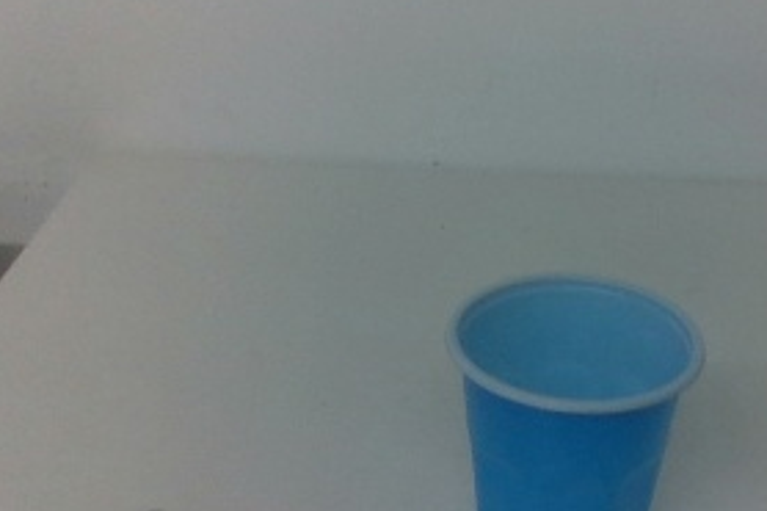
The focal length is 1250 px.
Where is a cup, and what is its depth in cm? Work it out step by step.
Pixel: (575, 432)
Endpoints: (468, 404), (659, 466)
Size in pixels = √((659 − 468)² + (466 − 404)²) = 201 px
Actual size ≈ 5.7 cm
Depth = focal length × actual size ÷ size in pixels = 1250 × 5.7 ÷ 201 = 35.4 cm
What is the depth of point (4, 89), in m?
0.624
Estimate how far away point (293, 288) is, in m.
0.523
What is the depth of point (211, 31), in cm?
60.7
